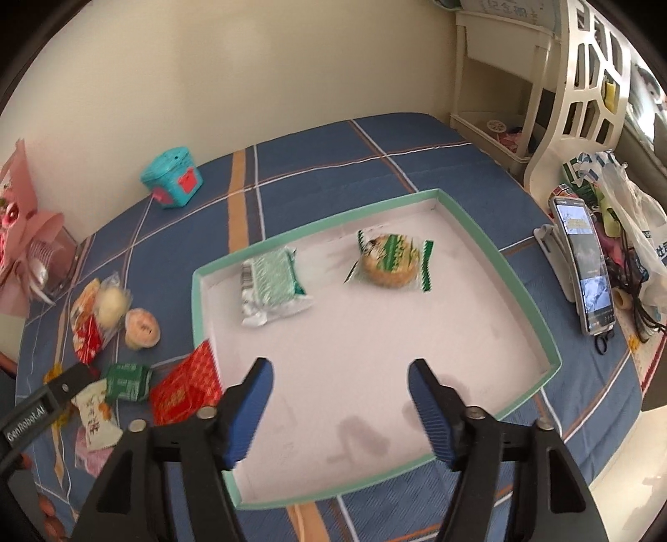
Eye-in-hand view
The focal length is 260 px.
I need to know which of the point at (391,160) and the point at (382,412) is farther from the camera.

The point at (391,160).

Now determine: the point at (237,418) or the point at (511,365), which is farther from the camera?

The point at (511,365).

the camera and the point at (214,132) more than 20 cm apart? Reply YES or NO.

YES.

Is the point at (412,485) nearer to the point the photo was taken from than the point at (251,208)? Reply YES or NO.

YES.

